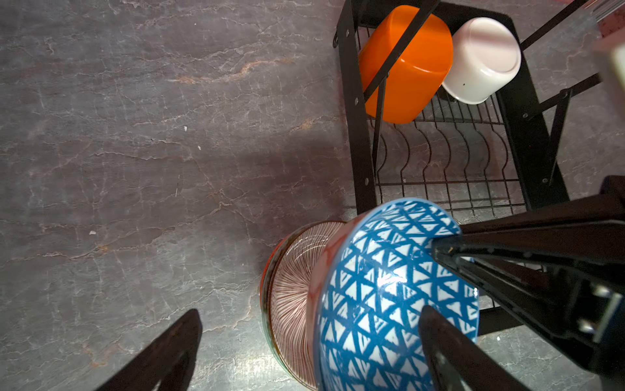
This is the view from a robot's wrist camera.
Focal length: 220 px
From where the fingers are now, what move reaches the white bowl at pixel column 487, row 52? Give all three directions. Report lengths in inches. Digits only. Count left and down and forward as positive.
-9.6, -4.5, +11.4
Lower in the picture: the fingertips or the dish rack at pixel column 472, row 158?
the fingertips
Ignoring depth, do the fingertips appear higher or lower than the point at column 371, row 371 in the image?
higher
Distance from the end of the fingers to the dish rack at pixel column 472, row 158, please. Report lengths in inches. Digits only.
13.9
